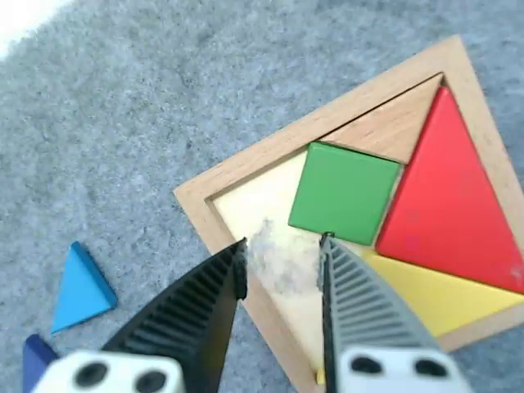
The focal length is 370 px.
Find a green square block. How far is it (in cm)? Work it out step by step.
Pixel: (345, 186)
Edge pixels: (300, 182), (385, 205)
Span in the image = √((385 − 300)² + (205 − 182)²) = 88 px
Actual span ≈ 3.5 cm
Distance = focal length × actual span / span in the image = 370 × 3.5 / 88 = 14.7 cm
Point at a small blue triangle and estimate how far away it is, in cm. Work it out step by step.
Pixel: (86, 296)
Edge pixels: (61, 286), (115, 297)
Span in the image = √((115 − 61)² + (297 − 286)²) = 55 px
Actual span ≈ 2.4 cm
Distance = focal length × actual span / span in the image = 370 × 2.4 / 55 = 16.1 cm
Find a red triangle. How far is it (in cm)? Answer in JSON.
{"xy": [444, 225], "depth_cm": 14.6}
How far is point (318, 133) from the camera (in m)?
0.142
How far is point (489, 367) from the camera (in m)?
0.170
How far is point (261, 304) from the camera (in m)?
0.164
